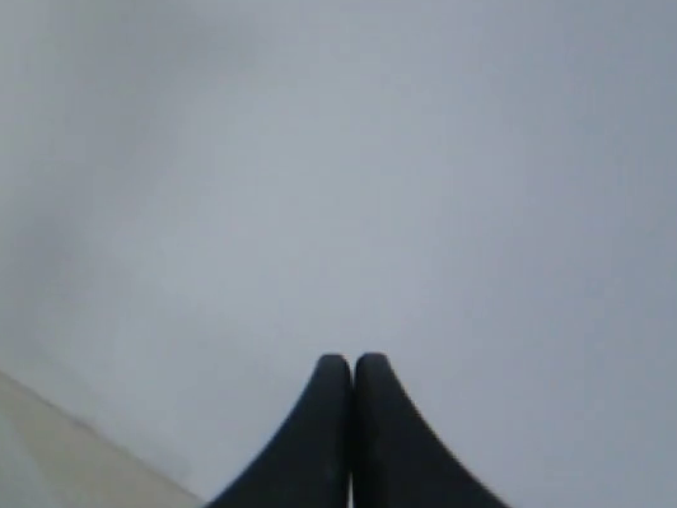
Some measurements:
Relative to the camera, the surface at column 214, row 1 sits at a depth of 471 millimetres.
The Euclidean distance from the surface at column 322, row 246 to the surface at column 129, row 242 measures 173 millimetres.
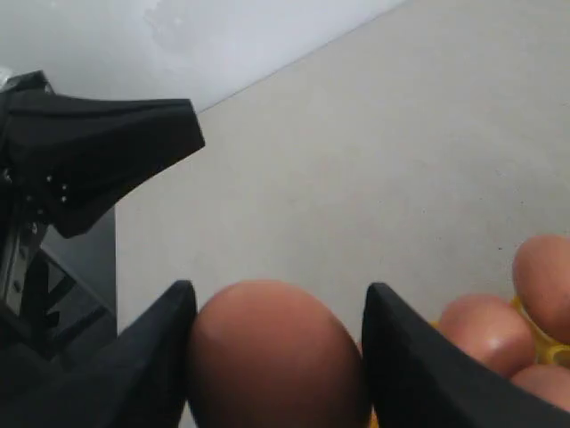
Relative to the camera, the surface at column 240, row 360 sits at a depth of 91 millimetres.
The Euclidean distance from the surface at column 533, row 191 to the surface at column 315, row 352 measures 305 millimetres.
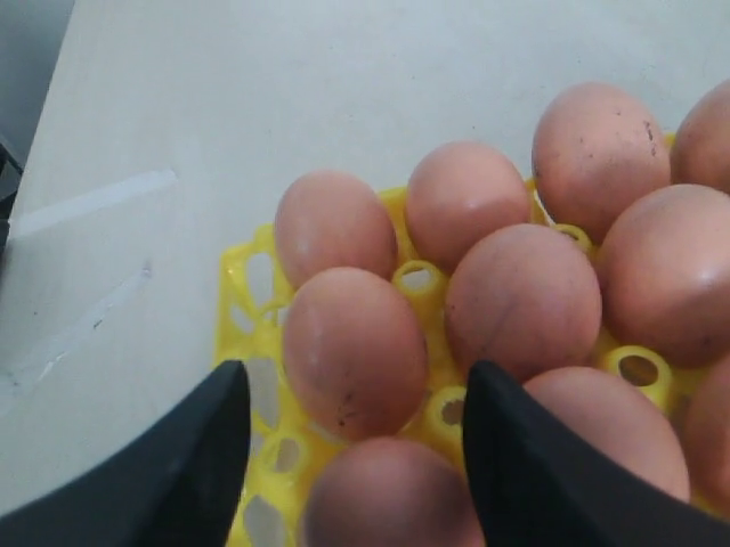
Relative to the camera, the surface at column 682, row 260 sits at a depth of 143 millimetres.
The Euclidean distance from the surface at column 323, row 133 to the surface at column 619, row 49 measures 179 millimetres.
